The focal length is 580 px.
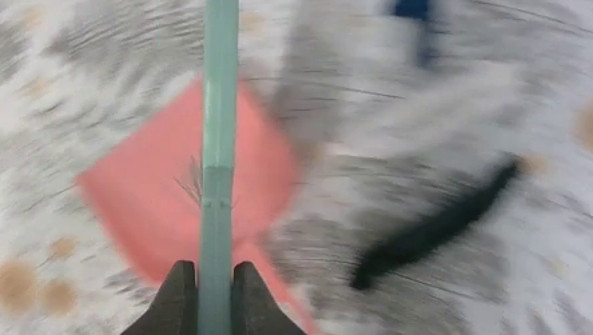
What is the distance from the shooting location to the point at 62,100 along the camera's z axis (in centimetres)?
44.4

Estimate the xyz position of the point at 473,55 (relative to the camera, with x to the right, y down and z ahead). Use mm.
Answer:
(117, -75, 412)

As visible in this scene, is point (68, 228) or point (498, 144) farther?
point (68, 228)

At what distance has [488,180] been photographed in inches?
15.72

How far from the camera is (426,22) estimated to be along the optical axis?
0.417 metres

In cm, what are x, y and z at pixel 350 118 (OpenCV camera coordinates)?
(3.6, -3.4, 41.6)

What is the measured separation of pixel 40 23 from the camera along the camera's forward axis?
45.4 cm

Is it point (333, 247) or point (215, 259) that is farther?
point (333, 247)

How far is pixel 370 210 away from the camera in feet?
1.337

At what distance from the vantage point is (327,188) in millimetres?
413

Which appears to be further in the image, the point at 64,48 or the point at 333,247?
the point at 64,48

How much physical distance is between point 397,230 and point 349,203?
0.037 m

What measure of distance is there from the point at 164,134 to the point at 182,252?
0.297ft

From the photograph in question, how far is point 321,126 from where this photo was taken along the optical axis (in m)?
0.418

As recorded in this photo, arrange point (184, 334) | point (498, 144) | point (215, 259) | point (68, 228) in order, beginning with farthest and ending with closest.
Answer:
1. point (68, 228)
2. point (498, 144)
3. point (215, 259)
4. point (184, 334)

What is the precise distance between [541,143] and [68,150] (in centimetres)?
33.9

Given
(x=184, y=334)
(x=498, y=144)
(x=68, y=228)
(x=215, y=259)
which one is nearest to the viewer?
(x=184, y=334)

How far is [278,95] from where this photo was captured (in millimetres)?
424

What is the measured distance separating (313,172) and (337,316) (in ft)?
0.334

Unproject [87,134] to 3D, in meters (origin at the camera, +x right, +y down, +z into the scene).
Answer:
(-0.164, -0.026, 0.438)

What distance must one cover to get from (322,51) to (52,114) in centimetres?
21.6

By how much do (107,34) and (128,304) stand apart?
0.696 feet

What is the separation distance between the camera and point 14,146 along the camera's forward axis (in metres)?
0.445
